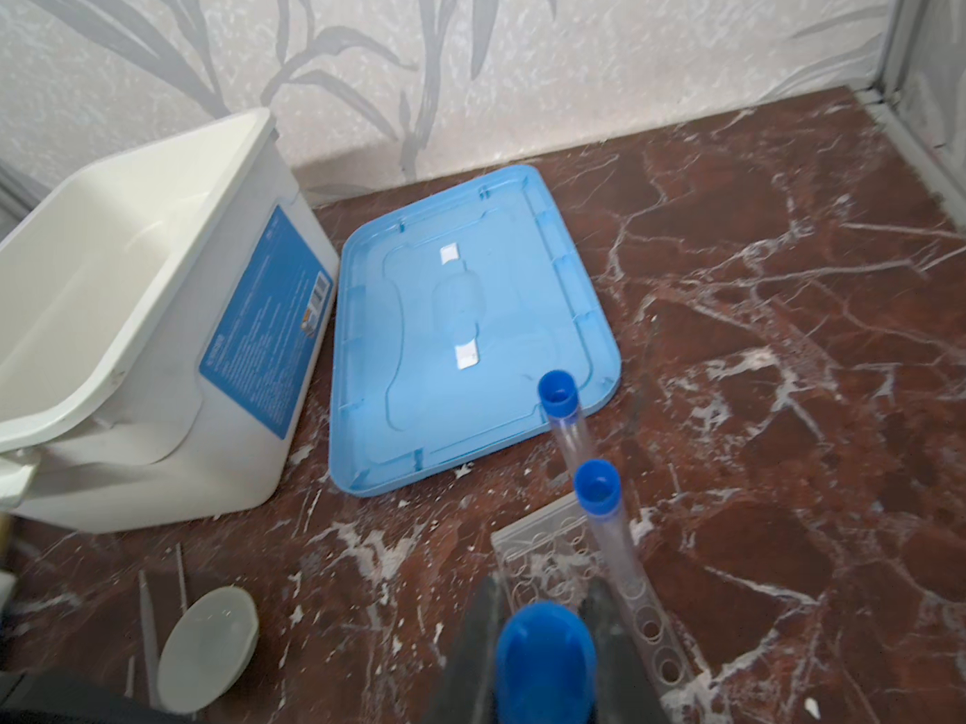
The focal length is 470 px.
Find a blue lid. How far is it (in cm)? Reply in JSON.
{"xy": [468, 307], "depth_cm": 45.9}
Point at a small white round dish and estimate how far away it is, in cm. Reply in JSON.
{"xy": [214, 636], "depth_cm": 31.7}
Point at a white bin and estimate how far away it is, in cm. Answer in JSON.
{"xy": [98, 385], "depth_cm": 24.9}
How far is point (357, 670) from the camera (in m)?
0.30
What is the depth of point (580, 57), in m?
0.56
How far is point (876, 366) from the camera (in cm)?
32.8
